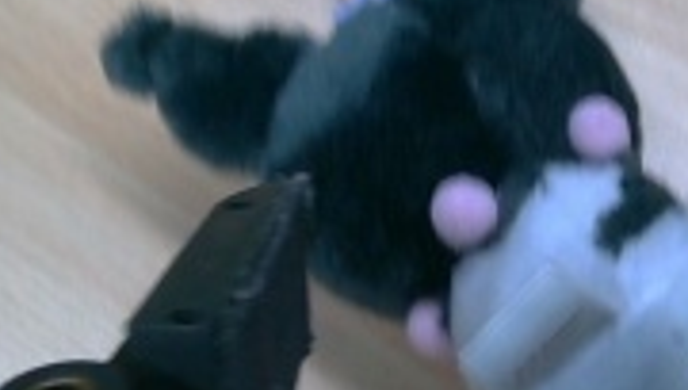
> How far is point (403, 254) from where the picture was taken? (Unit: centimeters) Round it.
14 cm
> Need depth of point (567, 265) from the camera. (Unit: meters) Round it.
0.10 m
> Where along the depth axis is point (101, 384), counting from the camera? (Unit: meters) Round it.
0.07 m
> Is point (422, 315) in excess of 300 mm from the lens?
no
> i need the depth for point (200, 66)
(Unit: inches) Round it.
6 in
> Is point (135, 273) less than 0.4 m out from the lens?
yes
